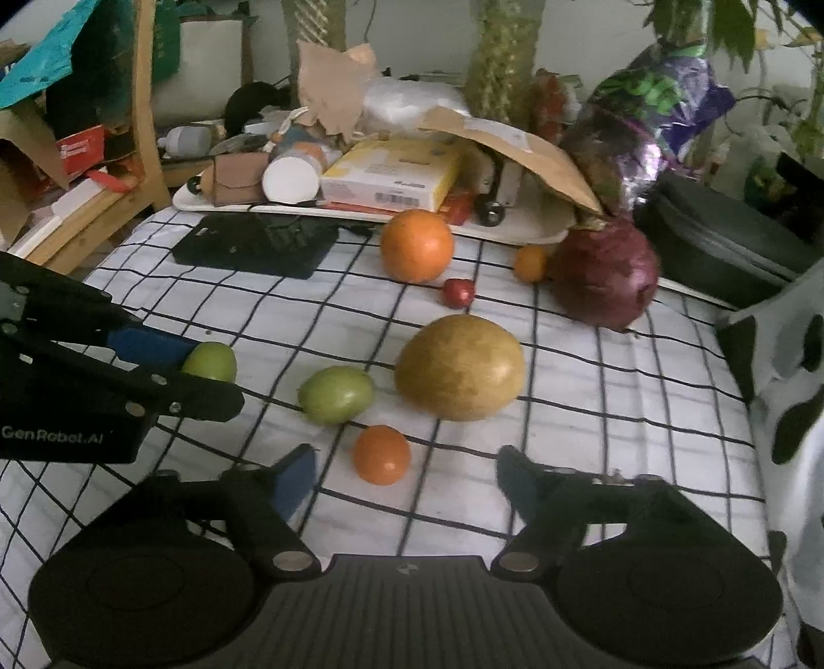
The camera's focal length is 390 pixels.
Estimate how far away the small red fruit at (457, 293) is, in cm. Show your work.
True span ≈ 2.2 cm
Edge pixels: (442, 293), (475, 293)
Span in pixels = 475 - 442 = 33 px
Distance = focal length × true span / span in pixels = 390 × 2.2 / 33 = 26.0 cm
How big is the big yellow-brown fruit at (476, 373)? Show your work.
True span ≈ 5.8 cm
Edge pixels: (408, 343), (519, 393)
Span in pixels = √((519 - 408)² + (393 - 343)²) = 122 px
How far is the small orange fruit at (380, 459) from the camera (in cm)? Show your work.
True span ≈ 2.7 cm
Edge pixels: (372, 484), (391, 427)
Span in pixels = √((391 - 372)² + (484 - 427)²) = 60 px
Distance = focal length × true span / span in pixels = 390 × 2.7 / 60 = 17.6 cm
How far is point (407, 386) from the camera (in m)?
0.18
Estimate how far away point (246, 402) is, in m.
0.21
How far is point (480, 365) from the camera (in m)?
0.17
